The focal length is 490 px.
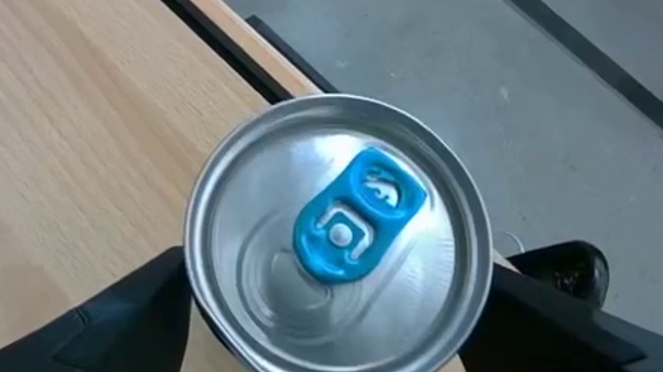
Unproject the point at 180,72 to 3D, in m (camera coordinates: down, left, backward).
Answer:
(-0.055, 0.074, -0.231)

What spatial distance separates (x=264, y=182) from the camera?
0.280 feet

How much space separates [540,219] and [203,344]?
3.821 ft

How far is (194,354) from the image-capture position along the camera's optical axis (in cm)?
19.3

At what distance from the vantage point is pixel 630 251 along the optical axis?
123.1cm

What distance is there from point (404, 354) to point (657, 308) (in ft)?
4.474

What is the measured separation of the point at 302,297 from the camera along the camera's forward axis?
81 millimetres

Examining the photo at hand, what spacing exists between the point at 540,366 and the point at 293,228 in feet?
0.142

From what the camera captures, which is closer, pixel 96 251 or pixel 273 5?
pixel 96 251

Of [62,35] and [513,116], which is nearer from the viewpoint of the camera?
[62,35]

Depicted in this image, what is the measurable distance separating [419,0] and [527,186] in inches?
22.75

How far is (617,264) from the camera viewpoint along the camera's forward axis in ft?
3.984

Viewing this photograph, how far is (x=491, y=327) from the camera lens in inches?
3.46

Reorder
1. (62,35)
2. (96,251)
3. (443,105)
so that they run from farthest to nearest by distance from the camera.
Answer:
(443,105) → (62,35) → (96,251)

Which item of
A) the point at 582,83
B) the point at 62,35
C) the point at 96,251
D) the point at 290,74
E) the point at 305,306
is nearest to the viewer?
the point at 305,306

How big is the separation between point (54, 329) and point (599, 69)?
1.558 meters

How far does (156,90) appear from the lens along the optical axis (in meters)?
0.226

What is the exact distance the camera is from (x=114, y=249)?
200 mm

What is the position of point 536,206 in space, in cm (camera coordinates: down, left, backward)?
(4.9, -49.1, -122.9)

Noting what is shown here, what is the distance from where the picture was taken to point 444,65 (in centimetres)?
131.5

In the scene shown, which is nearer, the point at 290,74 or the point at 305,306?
the point at 305,306

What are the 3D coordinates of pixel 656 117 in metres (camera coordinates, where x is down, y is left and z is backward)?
(-0.179, -0.850, -1.365)

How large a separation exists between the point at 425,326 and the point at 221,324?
0.110ft
